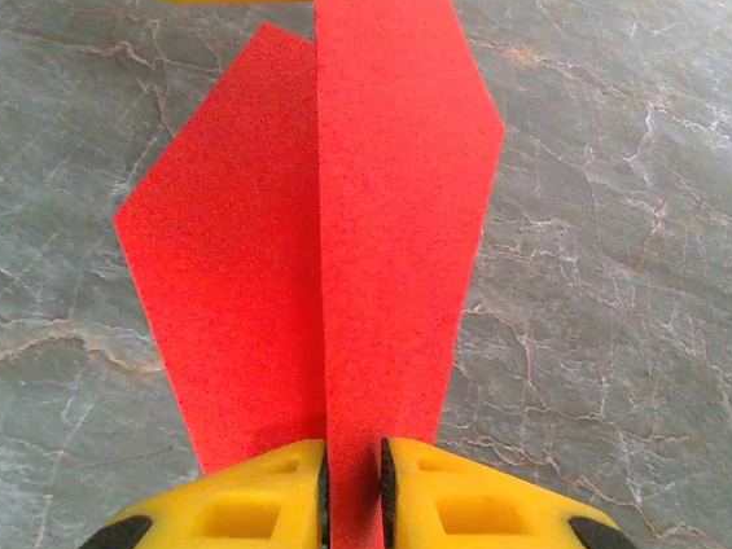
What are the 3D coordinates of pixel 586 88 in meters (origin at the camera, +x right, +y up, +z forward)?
(0.093, 0.078, 0.213)

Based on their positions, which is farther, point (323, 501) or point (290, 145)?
point (290, 145)

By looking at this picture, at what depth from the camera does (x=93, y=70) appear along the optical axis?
0.149 m

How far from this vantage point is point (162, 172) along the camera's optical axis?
13.7 centimetres

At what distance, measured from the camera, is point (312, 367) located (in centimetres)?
12.3

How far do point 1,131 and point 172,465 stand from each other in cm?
10.0

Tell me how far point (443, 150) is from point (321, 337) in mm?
68

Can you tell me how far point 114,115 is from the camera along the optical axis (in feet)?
0.471

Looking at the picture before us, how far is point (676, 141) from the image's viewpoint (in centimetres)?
21.3

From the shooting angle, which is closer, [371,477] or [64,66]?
[371,477]

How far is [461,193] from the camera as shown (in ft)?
0.518

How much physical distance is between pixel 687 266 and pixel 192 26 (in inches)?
7.50

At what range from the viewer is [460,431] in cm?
12.9

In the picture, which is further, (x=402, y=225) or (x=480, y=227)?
(x=480, y=227)

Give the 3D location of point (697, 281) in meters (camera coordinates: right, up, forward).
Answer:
(0.116, -0.002, 0.177)

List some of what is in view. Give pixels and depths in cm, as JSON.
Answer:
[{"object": "paper", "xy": [263, 264], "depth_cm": 13.1}]

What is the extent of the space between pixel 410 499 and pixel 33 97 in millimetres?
146

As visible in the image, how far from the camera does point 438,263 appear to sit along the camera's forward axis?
143 millimetres
